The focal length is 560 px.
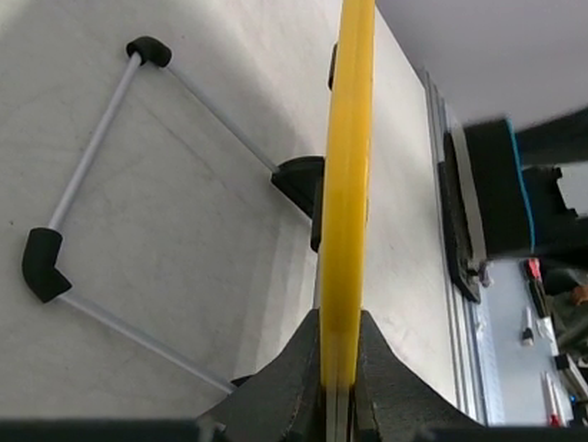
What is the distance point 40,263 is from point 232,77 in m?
0.20

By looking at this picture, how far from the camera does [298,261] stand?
1.165 feet

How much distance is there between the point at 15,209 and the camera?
0.677ft

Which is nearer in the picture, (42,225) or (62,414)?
(62,414)

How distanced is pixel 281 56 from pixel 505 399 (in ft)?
1.53

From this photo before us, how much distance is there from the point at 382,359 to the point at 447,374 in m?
0.44

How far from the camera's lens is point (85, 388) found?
20.2cm

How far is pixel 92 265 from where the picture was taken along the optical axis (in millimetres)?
225

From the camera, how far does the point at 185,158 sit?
29.7 cm

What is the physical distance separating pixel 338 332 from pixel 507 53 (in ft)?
2.83

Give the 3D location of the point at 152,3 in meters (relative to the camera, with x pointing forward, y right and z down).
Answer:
(0.319, -0.076, -0.118)

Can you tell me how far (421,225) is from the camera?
0.59 meters

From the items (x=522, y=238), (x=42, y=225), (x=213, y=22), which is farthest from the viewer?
(x=213, y=22)

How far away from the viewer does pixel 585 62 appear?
836 mm

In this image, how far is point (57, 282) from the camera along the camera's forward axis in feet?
0.67

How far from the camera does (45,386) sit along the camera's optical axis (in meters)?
0.19

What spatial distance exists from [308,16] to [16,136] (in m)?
0.36

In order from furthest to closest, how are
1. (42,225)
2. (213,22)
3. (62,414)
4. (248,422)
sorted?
(213,22) > (42,225) > (62,414) > (248,422)

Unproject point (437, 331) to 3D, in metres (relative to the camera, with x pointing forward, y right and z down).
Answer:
(0.518, 0.136, 0.104)

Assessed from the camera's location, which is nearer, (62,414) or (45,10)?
(62,414)

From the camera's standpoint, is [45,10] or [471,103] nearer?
[45,10]

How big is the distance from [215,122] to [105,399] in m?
0.18

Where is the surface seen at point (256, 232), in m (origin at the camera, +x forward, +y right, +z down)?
(0.328, -0.021, 0.007)
